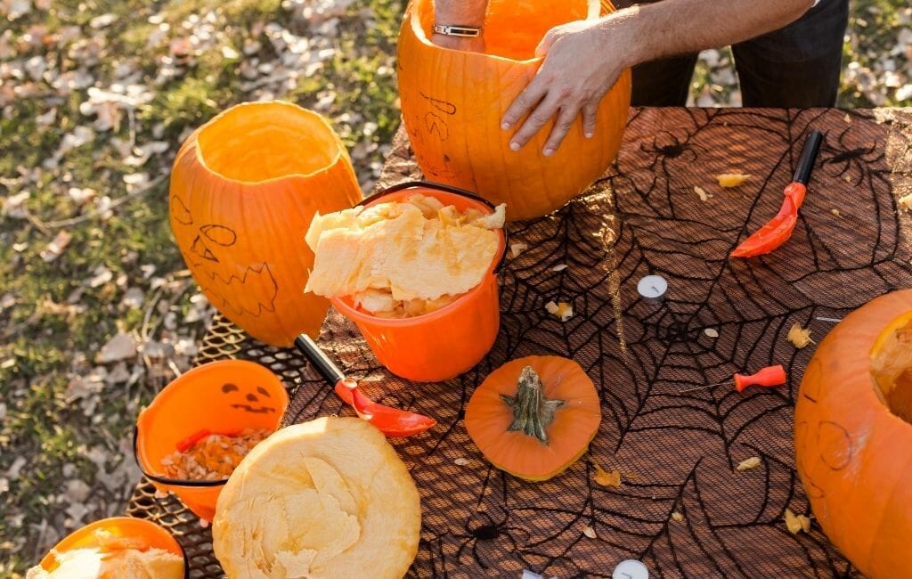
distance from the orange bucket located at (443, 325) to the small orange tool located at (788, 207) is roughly 0.42 m
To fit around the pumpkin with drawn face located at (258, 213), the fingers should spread 0.24 m.
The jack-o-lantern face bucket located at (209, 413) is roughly 0.14 m across.
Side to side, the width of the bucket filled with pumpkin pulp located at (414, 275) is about 0.19 m.
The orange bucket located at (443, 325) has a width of 0.20 m.
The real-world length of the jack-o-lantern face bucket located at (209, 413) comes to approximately 0.20 m.
